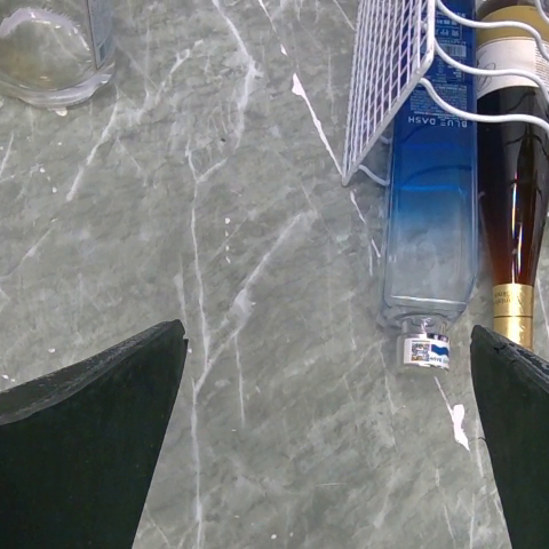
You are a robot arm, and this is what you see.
If y increases upward from the bottom of the image, is the y of the gold cap @ (510, 294) minus the y of the wine bottle @ (517, 174) negative or positive?
Negative.
Looking from the camera, where would a wedge on the wine bottle @ (517, 174) stop it from drifting sideways into the racked blue bottle @ (434, 223), right or left?
Left.
Starting from the middle of the photo, should the arm slide left or right to avoid the racked blue bottle @ (434, 223)?
Left.
